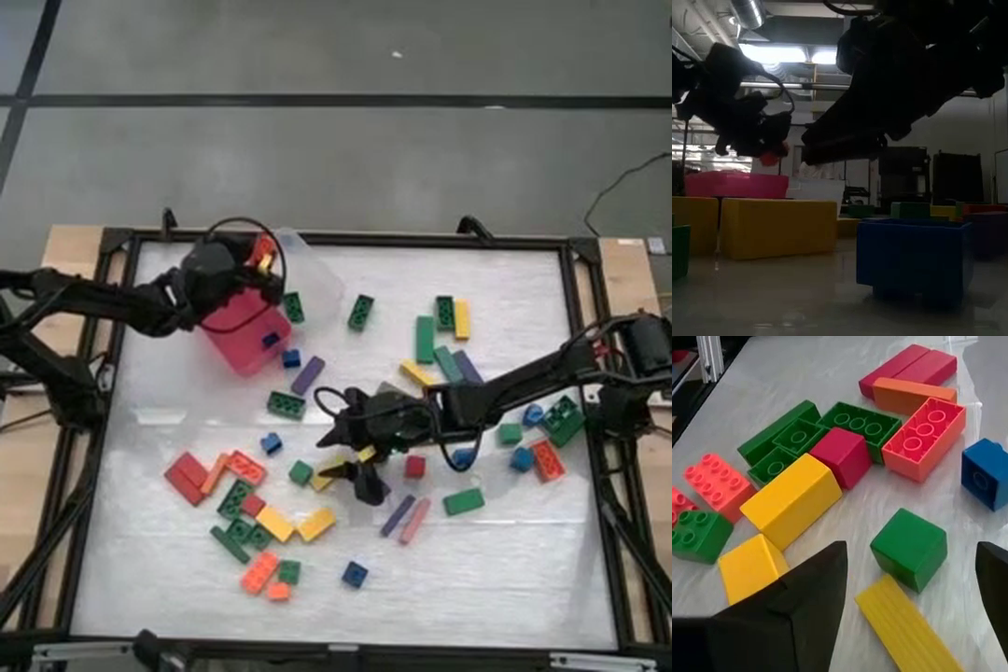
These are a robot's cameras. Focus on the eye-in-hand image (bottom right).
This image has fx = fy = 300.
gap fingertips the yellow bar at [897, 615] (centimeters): 6.2
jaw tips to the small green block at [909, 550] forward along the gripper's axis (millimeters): 45
